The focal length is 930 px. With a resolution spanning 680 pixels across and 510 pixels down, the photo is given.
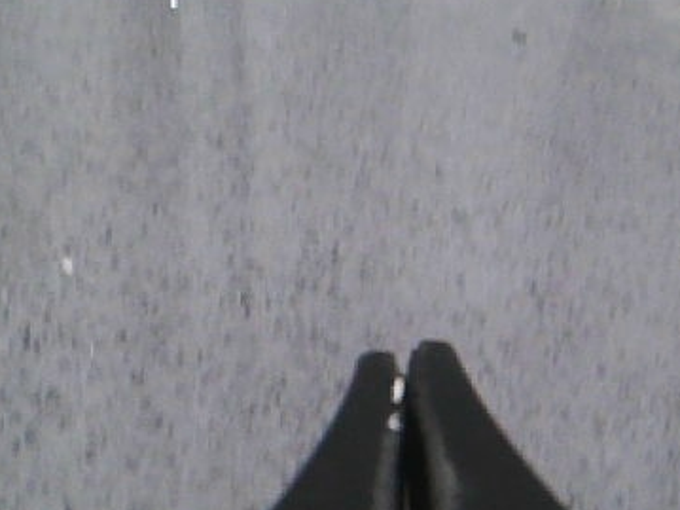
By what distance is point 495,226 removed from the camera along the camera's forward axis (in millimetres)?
291

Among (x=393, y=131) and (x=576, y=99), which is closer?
(x=393, y=131)

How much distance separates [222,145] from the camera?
31.2 centimetres

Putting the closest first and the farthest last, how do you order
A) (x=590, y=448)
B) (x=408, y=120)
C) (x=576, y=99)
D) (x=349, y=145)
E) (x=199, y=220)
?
(x=590, y=448), (x=199, y=220), (x=349, y=145), (x=408, y=120), (x=576, y=99)

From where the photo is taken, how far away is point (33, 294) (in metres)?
0.24

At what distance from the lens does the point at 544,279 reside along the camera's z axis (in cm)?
27.0

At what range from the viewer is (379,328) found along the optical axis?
243 mm

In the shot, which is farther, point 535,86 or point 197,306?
point 535,86

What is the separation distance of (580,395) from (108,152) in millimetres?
163

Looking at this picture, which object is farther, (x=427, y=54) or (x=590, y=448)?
(x=427, y=54)

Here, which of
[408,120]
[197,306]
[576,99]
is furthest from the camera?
[576,99]

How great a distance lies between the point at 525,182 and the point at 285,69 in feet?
0.37

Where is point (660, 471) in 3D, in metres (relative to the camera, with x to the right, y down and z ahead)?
(0.072, 0.049, 0.213)

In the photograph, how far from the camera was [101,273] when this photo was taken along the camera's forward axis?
0.25 meters

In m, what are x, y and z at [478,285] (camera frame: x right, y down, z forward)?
(0.039, 0.009, 0.263)

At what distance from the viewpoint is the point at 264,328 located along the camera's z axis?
23.8cm

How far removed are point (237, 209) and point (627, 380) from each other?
121 millimetres

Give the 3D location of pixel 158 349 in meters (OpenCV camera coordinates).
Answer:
(-0.043, 0.022, 0.228)

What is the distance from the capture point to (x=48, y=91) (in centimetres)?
32.9

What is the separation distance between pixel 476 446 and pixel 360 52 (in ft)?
1.06

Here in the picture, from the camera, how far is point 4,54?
13.74 inches

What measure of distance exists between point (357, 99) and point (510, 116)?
6.1 cm

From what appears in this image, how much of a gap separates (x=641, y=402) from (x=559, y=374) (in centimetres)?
2.1
